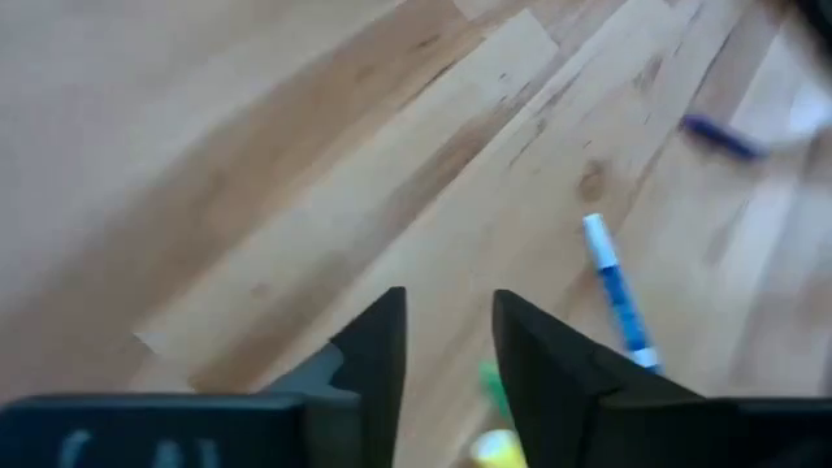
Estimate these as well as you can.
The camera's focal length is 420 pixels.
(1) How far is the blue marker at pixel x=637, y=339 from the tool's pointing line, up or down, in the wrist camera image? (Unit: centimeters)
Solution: 7.8 cm down
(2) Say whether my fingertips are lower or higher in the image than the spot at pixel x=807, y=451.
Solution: higher
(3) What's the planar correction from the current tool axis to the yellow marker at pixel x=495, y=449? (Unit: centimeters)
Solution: 2.2 cm to the right, 9.0 cm down
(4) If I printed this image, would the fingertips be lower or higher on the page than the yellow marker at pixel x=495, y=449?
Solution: higher
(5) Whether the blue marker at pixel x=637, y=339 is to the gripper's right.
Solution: yes
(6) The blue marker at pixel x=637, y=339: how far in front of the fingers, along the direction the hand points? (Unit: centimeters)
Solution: 10.6 cm
